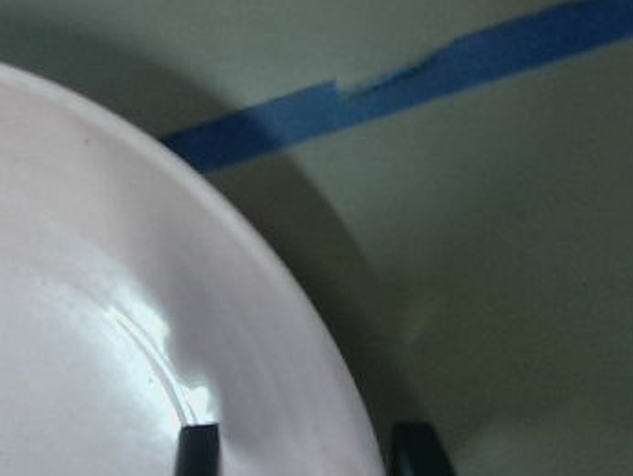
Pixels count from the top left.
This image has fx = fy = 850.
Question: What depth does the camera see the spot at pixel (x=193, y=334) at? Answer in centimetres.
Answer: Looks like 17.4 centimetres.

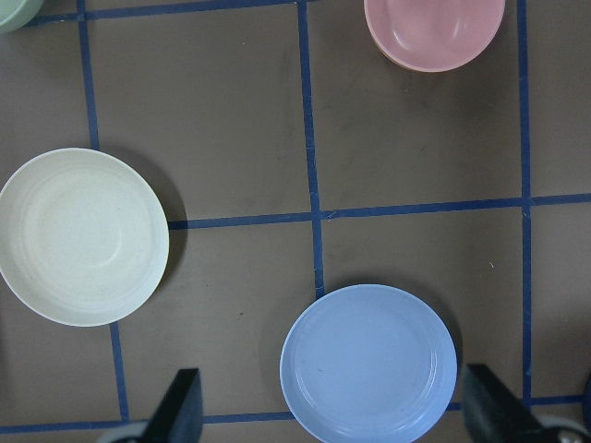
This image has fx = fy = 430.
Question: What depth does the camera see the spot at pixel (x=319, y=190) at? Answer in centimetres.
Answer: Looks like 49.1 centimetres.

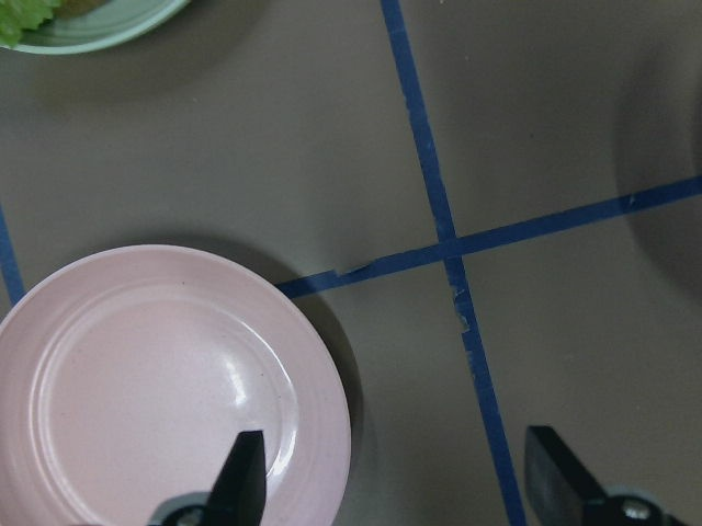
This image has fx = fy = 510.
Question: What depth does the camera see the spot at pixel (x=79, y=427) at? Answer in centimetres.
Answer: Looks like 28.1 centimetres.

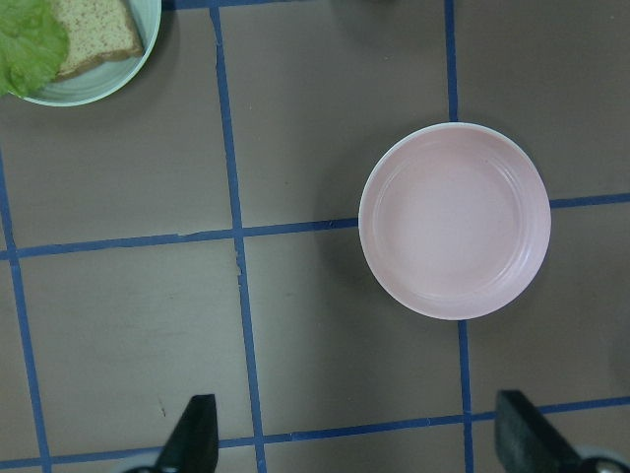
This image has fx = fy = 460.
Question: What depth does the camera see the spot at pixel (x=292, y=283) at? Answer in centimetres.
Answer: Looks like 50.9 centimetres.

